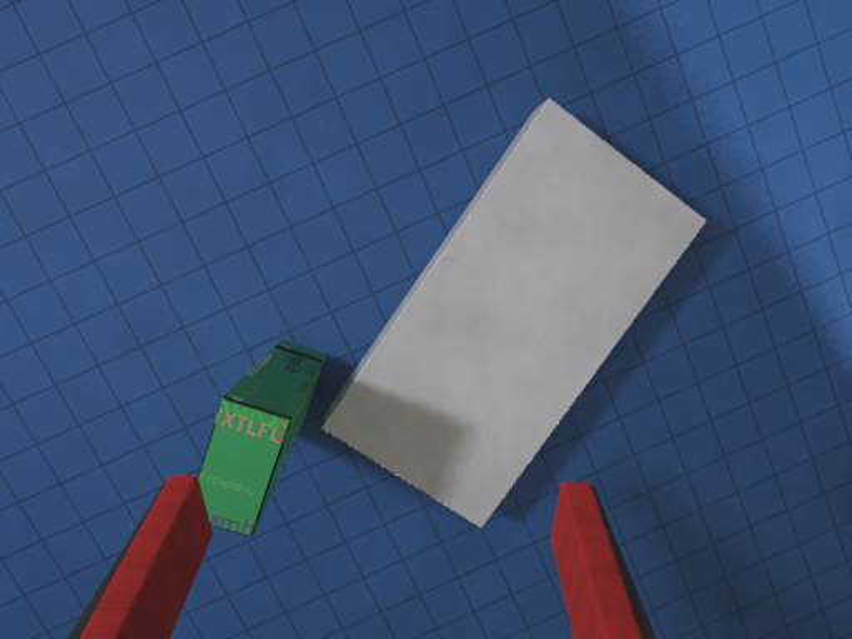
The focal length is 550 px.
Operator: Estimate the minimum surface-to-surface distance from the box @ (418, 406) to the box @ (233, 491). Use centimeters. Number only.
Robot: 1
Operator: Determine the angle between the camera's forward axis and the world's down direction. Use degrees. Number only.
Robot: 9
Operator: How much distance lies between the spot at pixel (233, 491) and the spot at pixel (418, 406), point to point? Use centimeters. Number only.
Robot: 10
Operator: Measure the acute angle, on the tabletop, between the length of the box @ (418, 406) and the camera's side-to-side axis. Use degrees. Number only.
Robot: 55
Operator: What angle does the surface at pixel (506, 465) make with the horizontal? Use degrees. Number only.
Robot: 0
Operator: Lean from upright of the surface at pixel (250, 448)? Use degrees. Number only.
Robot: 90
